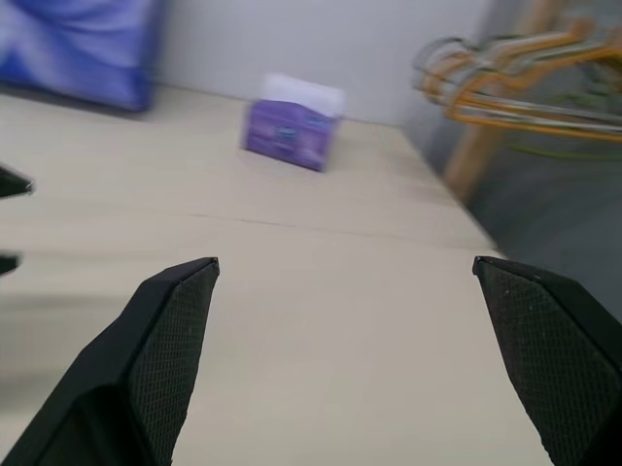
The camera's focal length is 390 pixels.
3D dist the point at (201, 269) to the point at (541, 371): 0.077 m
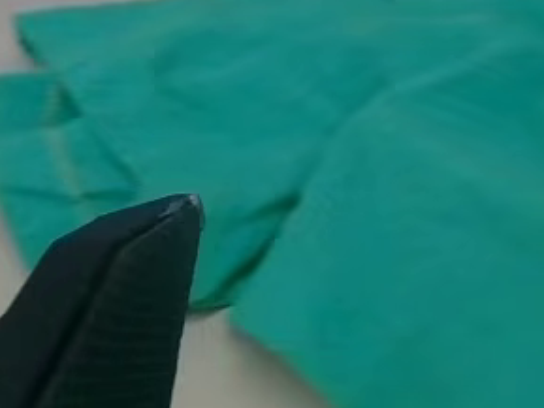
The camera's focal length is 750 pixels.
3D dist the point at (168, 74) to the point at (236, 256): 0.129 m
